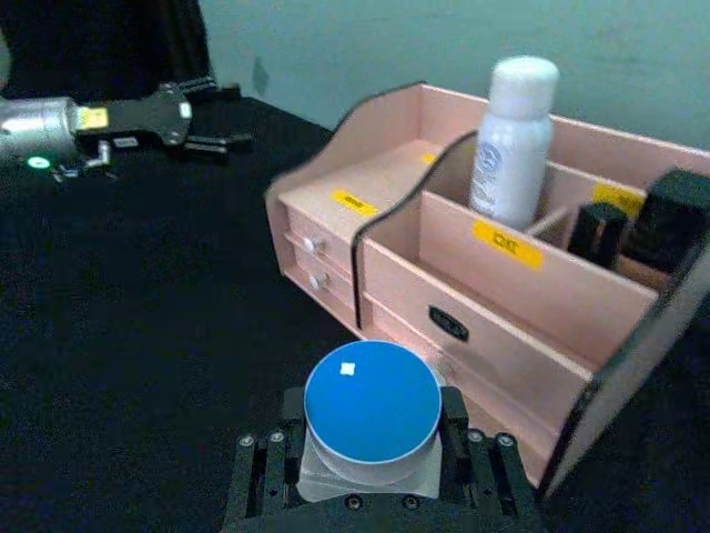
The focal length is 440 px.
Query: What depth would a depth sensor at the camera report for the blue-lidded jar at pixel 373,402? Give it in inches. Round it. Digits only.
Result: 6
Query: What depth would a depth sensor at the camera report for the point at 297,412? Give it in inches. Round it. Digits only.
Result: 6
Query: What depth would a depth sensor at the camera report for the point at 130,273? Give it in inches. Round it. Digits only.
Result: 17
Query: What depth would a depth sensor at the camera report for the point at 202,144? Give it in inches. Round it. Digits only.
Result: 15
